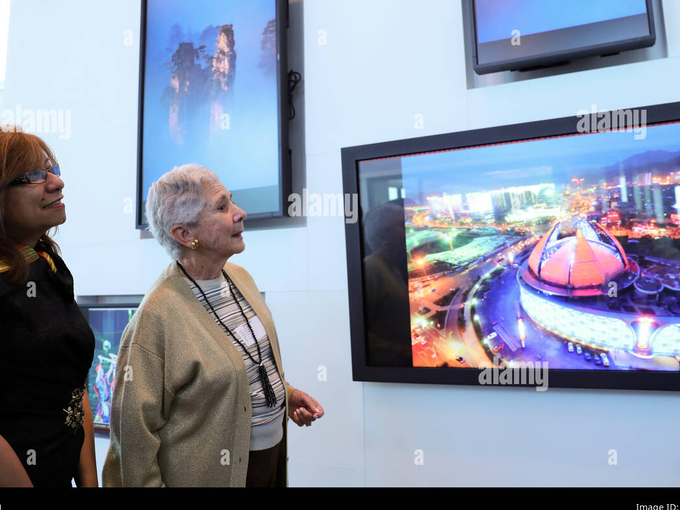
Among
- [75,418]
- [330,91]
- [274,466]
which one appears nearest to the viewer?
[75,418]

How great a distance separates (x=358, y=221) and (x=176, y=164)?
3.58ft

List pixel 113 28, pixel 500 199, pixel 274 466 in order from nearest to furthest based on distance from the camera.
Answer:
1. pixel 274 466
2. pixel 500 199
3. pixel 113 28

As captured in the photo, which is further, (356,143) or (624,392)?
(356,143)

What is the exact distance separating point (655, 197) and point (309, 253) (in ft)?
4.55

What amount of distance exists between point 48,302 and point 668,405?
1.96 metres

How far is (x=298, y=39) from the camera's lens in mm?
2592

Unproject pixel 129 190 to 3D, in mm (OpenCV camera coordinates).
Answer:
(-1204, -372, 2970)

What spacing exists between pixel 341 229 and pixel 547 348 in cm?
98

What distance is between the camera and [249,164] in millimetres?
2556

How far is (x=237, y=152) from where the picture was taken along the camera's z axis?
8.51ft

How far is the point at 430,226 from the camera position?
215 centimetres

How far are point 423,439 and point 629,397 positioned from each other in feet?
2.55

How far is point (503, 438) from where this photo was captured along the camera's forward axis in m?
2.07

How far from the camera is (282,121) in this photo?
8.11 ft

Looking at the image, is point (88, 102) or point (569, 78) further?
point (88, 102)

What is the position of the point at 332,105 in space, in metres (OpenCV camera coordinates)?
(-0.03, -0.71, 2.47)

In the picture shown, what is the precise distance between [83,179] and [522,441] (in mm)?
2738

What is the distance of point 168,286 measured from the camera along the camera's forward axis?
61.8 inches

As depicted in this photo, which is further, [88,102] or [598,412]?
[88,102]

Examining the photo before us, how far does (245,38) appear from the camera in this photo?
8.54 feet

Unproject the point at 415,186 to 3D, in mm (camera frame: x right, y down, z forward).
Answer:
(310, -281, 2176)
